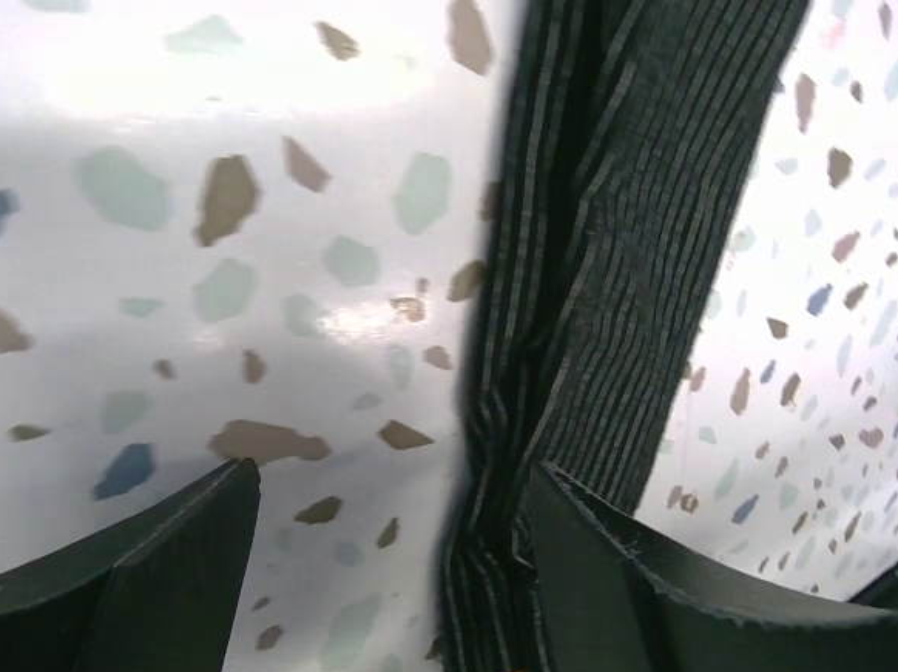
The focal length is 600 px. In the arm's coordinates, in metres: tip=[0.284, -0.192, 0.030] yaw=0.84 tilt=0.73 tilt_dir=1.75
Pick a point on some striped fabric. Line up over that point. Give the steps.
Striped fabric: pixel (639, 96)
Where the gripper would land: (357, 444)
Offset right in the image ≈ 0.082 m
Offset up in the image ≈ 0.094 m
Image right, in the arm's axes = (cos(yaw), sin(yaw)) = (cos(0.84), sin(0.84)) = (0.667, 0.745)
Image up, in the arm's axes = (-sin(yaw), cos(yaw)) = (-0.745, 0.667)
Move = offset right × image right + offset up × image up = 0.082 × (0.667, 0.745) + 0.094 × (-0.745, 0.667) = (-0.015, 0.124) m
Goal = tip + move = (0.284, -0.192) + (-0.015, 0.124) = (0.269, -0.068) m
Length of the move = √((-0.015)² + 0.124²) = 0.125 m
Lined up already (within 0.02 m)? 0.125 ≥ 0.02, so no
